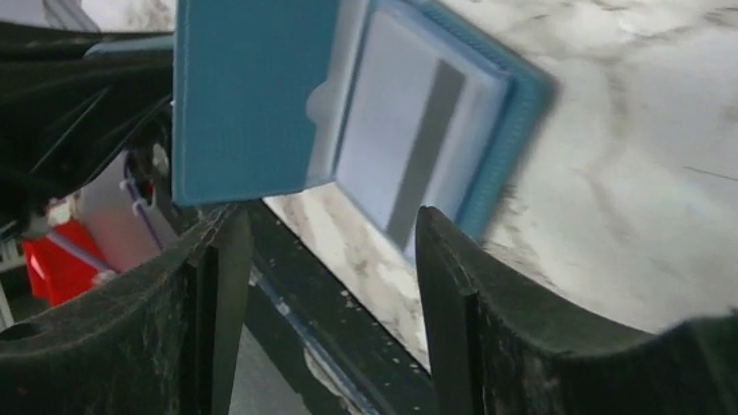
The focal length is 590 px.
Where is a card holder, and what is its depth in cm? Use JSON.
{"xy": [346, 88], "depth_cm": 23.9}
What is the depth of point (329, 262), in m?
0.325
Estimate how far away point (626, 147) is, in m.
0.170
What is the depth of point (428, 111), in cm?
20.8
